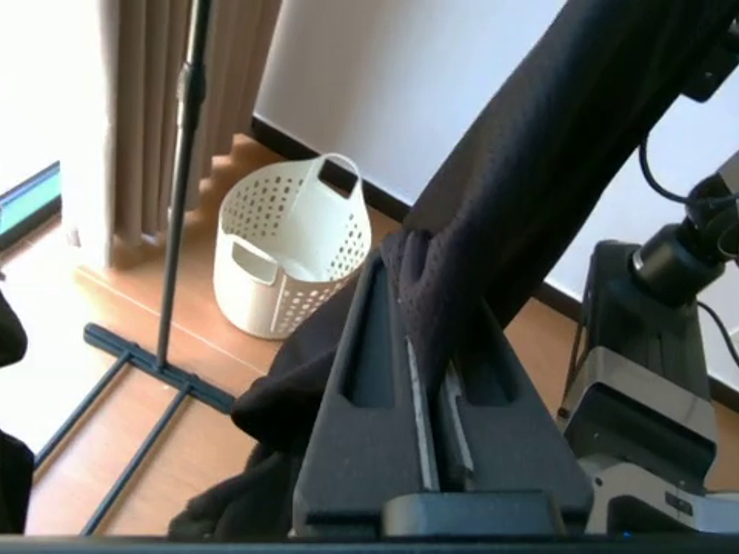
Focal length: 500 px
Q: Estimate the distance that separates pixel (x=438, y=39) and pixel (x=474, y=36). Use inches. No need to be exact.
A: 4
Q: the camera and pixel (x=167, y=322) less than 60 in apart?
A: Yes.
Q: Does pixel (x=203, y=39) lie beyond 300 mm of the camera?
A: Yes.
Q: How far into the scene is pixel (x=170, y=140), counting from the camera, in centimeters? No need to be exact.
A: 119
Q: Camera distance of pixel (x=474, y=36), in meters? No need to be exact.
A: 1.42
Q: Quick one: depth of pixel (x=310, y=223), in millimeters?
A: 1473
